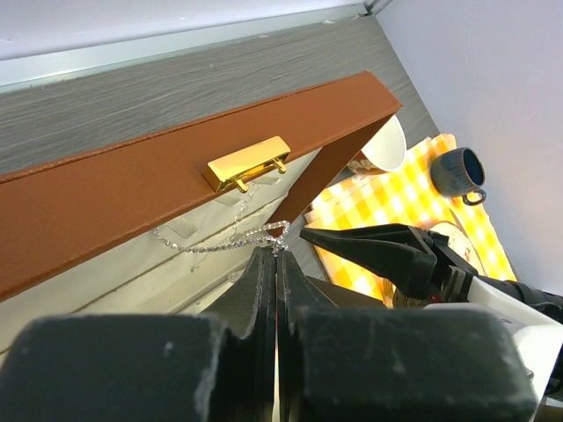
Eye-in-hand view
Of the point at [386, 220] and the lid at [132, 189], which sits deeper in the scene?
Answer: point at [386, 220]
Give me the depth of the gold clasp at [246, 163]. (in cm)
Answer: 11.0
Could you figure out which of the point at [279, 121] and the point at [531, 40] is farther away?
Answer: point at [531, 40]
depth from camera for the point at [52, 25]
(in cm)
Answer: 29.6
